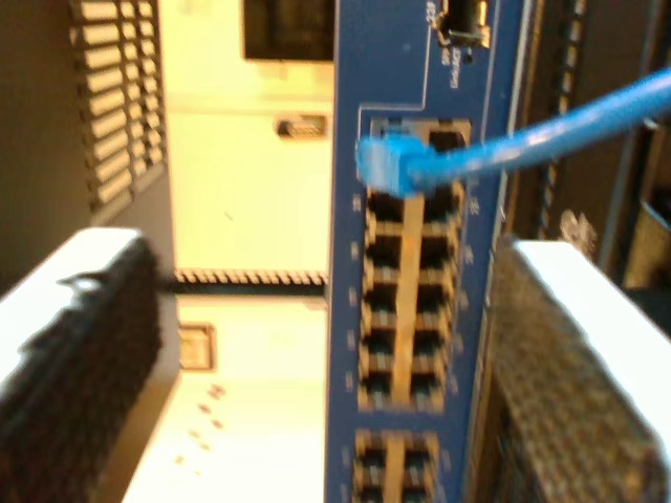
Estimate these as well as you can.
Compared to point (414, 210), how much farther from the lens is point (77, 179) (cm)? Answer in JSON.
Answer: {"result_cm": 19.7}
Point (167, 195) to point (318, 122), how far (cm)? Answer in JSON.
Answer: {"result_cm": 189.0}
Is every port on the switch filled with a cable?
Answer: No, most of the visible ports are empty.
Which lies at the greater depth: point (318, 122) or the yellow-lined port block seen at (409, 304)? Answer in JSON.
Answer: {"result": "point (318, 122)"}
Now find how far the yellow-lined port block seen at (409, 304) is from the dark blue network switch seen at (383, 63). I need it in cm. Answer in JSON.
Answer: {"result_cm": 6.7}
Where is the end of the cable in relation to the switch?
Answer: The cable's end is at a port near the top of the upper group of ports on the switch.
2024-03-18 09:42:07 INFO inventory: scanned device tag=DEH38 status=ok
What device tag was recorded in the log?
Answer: The log recorded the device tag DEH38.
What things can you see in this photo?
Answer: Blue network switch, blue cable, gripper fingers, rack panels
